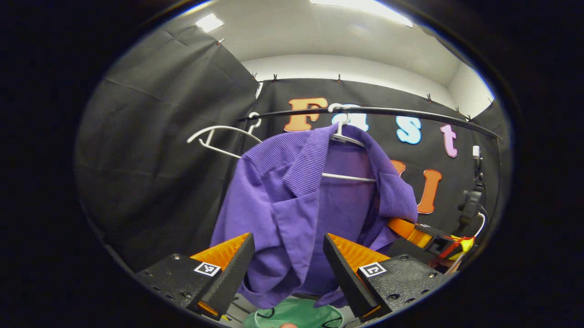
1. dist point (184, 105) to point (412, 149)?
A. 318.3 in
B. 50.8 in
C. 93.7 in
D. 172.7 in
B. 50.8 in
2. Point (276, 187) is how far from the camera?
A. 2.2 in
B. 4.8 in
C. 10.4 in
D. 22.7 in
C. 10.4 in
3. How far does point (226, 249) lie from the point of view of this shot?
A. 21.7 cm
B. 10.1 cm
B. 10.1 cm
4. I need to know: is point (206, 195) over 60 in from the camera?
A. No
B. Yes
A. No
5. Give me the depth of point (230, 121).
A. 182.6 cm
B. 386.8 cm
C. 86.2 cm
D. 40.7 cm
C. 86.2 cm
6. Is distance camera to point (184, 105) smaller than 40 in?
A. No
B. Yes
B. Yes
